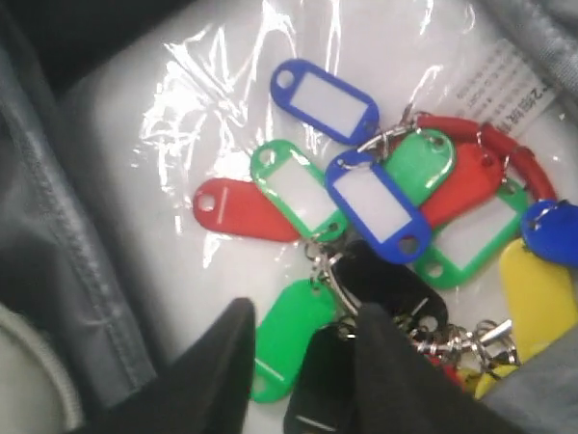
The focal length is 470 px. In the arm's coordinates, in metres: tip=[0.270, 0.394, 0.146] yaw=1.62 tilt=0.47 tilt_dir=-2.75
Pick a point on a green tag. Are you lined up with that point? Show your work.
Green tag: pixel (288, 338)
Where the gripper would land: (326, 311)
Gap right in the picture ≈ -0.013 m
Gap up in the picture ≈ -0.009 m
Picture right, in the arm's axes = (cos(yaw), sin(yaw)) = (cos(1.62), sin(1.62)) = (-0.049, 0.999)
Picture up, in the arm's axes = (-sin(yaw), cos(yaw)) = (-0.999, -0.049)
Move = gap right * picture right + gap up * picture up = -0.013 * (-0.049, 0.999) + (-0.009) * (-0.999, -0.049) = (0.010, -0.013) m
Target = tip + move = (0.270, 0.394) + (0.010, -0.013) = (0.280, 0.381) m
Length of the move = sqrt(0.010^2 + (-0.013)^2) = 0.016 m
Lined up (within 0.02 m)? 0.016 < 0.02, so yes
